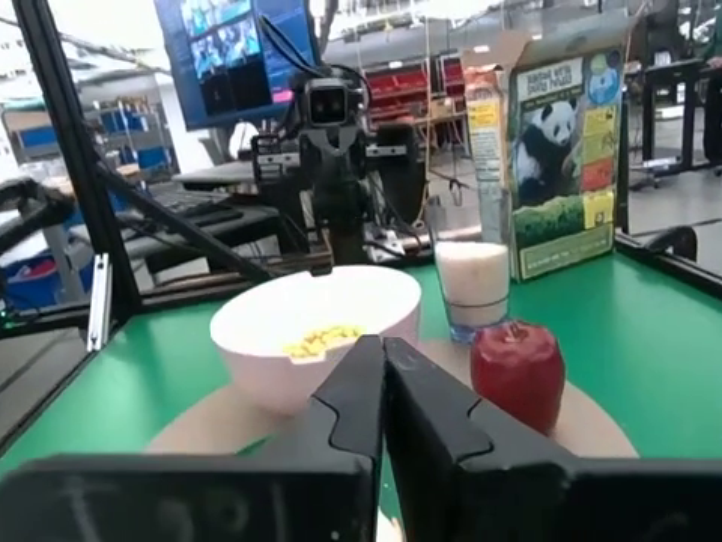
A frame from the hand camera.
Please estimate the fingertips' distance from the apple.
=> 9.6 inches.
